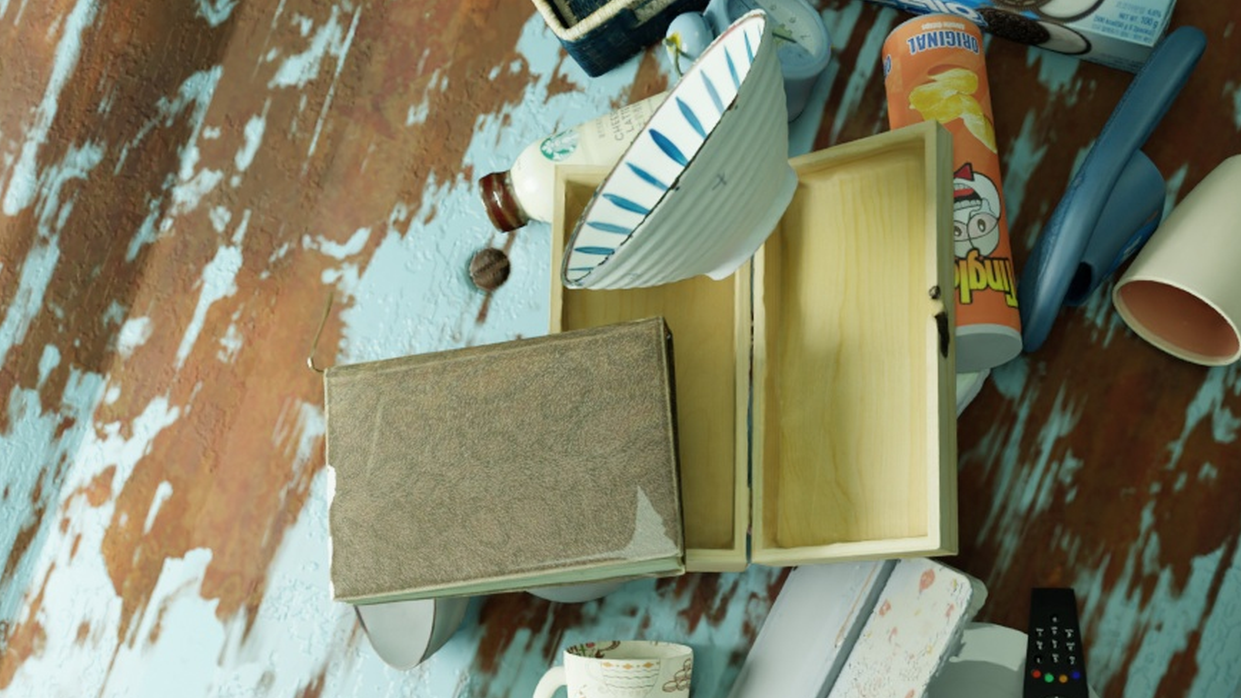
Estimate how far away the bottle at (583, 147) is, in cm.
86.5
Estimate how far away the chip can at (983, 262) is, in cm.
79.7
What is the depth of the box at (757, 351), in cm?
78.1
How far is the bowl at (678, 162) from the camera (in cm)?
71.4
